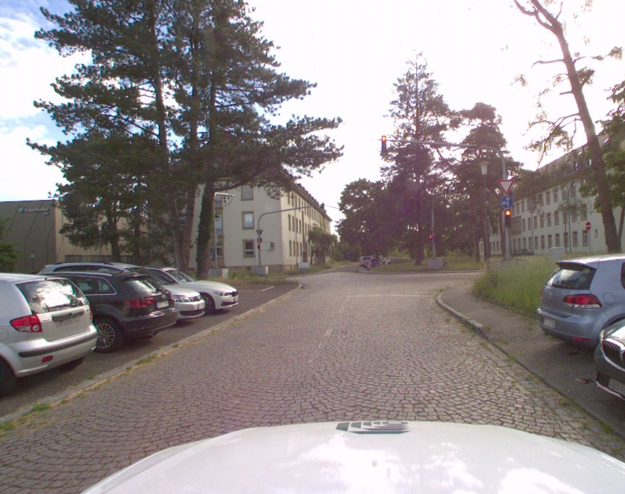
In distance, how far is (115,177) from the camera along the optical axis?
90.9 feet

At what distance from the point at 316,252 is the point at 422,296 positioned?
57.8 m

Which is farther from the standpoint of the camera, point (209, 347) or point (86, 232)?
point (86, 232)

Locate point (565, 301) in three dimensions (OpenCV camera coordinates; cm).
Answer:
(364, 77, 588)

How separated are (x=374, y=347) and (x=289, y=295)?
1317cm

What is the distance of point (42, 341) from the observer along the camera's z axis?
235 inches

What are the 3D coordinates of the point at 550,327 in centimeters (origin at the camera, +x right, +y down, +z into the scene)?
(355, 118, 611)

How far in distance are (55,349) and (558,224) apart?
233 feet

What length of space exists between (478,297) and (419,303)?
1946 mm

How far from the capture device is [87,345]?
6644 mm

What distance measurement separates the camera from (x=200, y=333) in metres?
10.5

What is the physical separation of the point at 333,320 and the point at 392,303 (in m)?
4.06

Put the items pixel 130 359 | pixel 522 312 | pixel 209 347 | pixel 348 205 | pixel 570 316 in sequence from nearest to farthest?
pixel 570 316
pixel 130 359
pixel 209 347
pixel 522 312
pixel 348 205

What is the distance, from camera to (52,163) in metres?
23.6

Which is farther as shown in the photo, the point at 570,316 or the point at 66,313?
the point at 66,313

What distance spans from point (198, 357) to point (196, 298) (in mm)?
4393

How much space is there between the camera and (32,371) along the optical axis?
585 centimetres

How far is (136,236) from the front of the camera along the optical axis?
165 feet

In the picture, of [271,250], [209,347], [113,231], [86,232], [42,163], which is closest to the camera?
[209,347]

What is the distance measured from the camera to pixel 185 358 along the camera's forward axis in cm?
759

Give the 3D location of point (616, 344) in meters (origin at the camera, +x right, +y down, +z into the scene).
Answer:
(2.83, 0.89, 3.74)

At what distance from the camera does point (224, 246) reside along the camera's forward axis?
56.2 meters

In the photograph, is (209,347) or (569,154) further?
(569,154)
